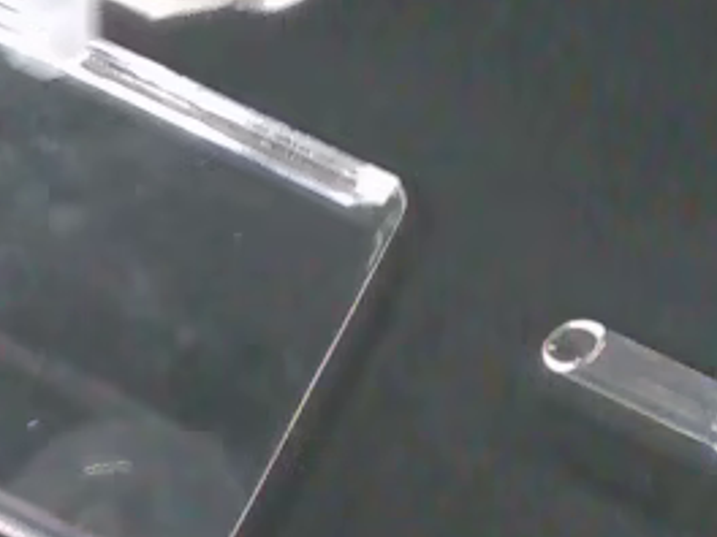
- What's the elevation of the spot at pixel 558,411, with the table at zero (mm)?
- roughly 0 millimeters
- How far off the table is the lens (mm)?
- roughly 294 millimeters
